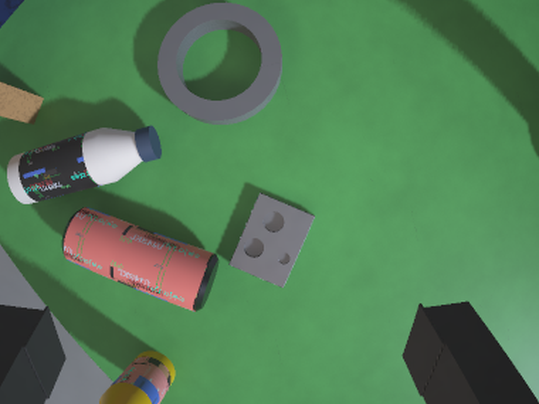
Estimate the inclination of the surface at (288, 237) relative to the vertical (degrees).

89

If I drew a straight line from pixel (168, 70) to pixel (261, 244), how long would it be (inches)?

7

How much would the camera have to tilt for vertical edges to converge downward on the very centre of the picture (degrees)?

3

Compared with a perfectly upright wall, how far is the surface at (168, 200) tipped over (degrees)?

90

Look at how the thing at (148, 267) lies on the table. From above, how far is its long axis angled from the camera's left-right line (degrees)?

17

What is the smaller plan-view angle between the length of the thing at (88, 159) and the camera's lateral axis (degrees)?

13

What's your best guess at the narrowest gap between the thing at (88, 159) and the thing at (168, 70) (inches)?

1

